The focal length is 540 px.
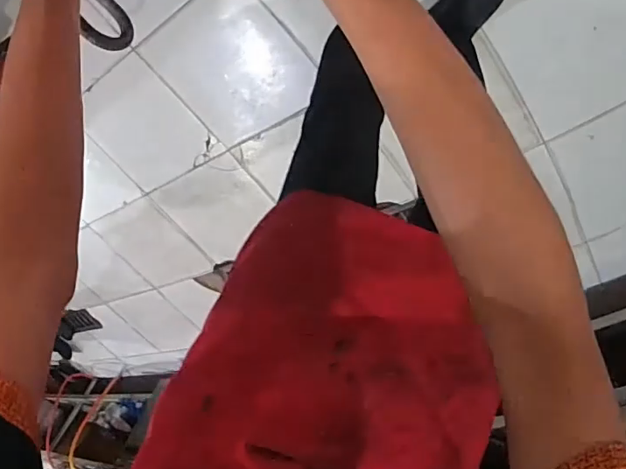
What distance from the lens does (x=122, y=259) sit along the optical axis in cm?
206.7

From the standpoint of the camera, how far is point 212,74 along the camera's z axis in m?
1.36

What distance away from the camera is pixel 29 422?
0.26 metres

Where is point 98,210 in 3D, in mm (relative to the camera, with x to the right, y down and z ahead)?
(-782, -80, 1868)

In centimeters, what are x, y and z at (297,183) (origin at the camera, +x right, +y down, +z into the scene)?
(-2.3, -7.2, 76.6)

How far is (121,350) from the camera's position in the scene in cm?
271.0

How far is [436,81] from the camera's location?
30.1 centimetres

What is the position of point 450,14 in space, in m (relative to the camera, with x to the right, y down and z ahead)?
(0.283, -0.396, 0.949)

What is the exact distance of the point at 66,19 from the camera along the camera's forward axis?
343mm

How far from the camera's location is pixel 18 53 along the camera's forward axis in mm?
329

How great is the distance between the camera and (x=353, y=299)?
0.59 meters

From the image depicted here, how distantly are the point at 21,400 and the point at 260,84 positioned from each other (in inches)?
48.09

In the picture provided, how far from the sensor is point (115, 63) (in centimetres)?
136.7
